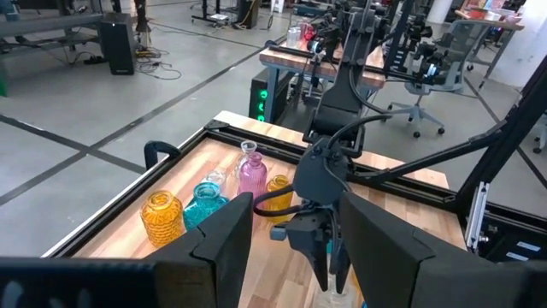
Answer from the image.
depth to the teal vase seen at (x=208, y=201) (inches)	19.2
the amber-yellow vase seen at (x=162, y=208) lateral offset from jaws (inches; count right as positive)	-8.2
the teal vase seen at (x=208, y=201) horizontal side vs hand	left
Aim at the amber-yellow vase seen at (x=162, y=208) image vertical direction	down
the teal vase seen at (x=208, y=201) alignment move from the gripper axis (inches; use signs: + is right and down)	(-5.1, 7.3)
